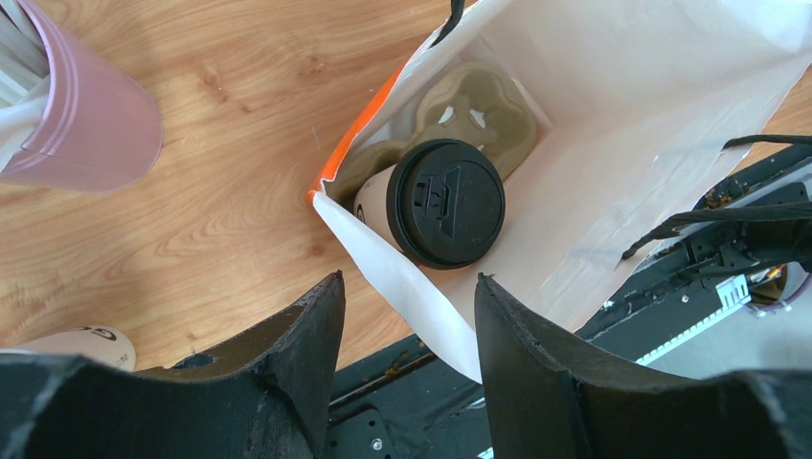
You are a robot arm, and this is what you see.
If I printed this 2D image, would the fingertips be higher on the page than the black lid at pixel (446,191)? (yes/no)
no
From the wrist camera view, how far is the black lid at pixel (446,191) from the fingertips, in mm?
145 mm
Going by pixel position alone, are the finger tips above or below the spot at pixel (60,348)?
above
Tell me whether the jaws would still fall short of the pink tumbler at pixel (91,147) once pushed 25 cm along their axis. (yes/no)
no
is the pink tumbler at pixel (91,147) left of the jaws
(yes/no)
yes
